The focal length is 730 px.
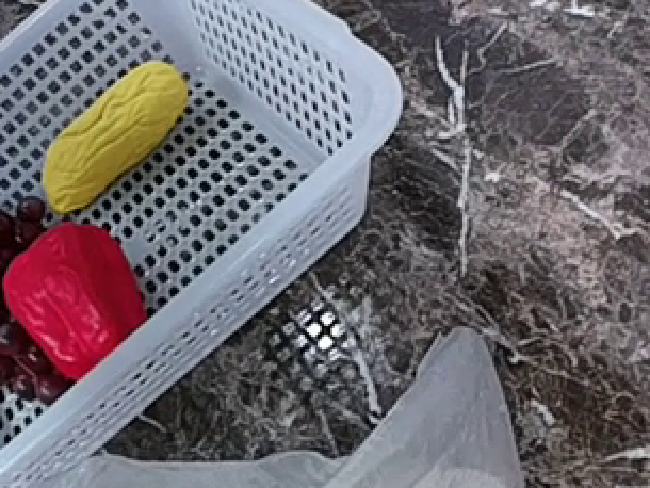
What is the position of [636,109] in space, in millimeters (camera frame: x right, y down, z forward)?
(185, -81, 405)

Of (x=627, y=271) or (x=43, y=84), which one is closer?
(x=627, y=271)

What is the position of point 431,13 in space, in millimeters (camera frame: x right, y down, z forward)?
(76, -156, 482)

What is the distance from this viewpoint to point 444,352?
1.183 ft

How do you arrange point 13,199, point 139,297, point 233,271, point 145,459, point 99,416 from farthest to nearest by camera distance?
point 13,199 → point 139,297 → point 145,459 → point 99,416 → point 233,271

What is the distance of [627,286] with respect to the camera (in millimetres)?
360

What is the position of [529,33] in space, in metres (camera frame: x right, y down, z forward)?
(0.135, -0.136, 0.451)

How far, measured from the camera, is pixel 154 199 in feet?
1.530

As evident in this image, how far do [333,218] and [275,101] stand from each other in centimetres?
11.2

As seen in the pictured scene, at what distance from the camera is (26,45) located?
17.43 inches

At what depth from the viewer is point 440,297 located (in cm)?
38.6

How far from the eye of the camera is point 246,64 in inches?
17.95

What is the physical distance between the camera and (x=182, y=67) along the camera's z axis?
50.8cm

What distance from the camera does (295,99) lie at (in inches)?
16.66

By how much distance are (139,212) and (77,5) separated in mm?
146

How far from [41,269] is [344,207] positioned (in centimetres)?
16.8

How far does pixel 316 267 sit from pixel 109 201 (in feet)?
0.516

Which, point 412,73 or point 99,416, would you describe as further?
point 412,73

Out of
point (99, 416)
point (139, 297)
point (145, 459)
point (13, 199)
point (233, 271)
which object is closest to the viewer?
point (233, 271)

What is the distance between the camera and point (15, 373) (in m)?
0.412

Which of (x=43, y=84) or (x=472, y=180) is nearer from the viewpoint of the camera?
(x=472, y=180)

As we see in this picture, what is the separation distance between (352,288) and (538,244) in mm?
105

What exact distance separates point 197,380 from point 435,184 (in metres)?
0.176
